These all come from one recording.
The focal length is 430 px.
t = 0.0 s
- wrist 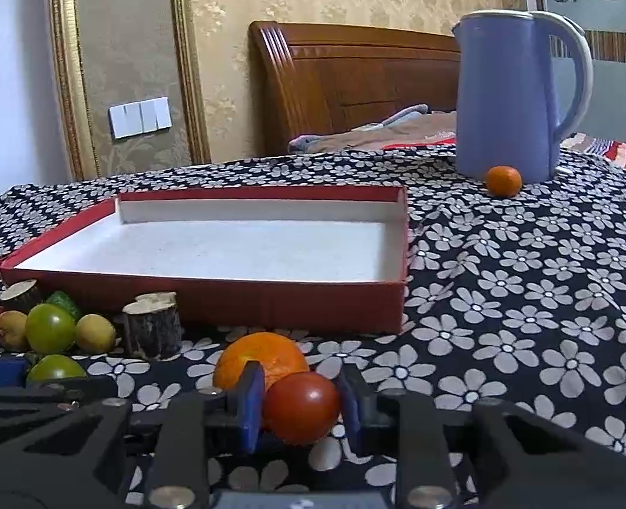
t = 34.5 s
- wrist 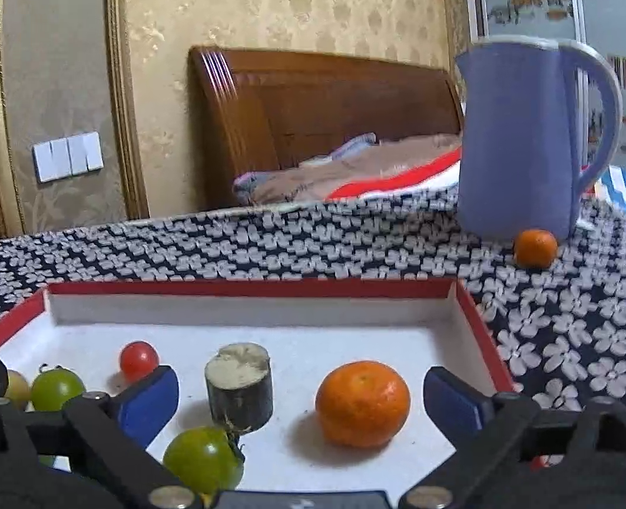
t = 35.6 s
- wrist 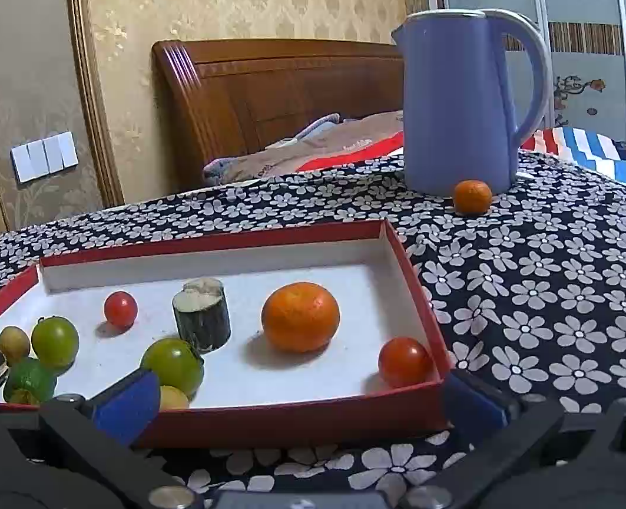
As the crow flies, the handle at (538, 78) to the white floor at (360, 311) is 389 mm.
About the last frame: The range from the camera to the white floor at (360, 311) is 292 mm.
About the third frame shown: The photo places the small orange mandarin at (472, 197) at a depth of 442 mm.
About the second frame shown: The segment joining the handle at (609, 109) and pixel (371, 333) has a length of 379 mm.
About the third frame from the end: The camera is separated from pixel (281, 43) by 1330 mm.
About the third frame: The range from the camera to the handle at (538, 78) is 456 mm.
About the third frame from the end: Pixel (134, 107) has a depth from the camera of 1098 mm.
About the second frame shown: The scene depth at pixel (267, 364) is 212 mm.
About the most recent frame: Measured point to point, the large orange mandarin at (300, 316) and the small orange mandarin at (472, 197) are 283 mm apart.
